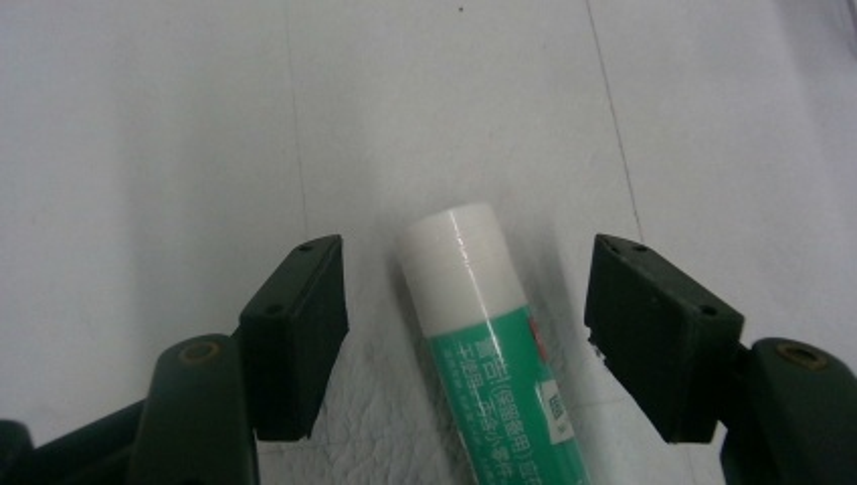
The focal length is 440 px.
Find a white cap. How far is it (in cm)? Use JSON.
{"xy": [453, 251], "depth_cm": 9.7}
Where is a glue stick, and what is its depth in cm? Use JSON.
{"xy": [510, 415], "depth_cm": 9.1}
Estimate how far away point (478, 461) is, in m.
0.094
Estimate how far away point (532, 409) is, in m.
0.091
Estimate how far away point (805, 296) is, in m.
0.122
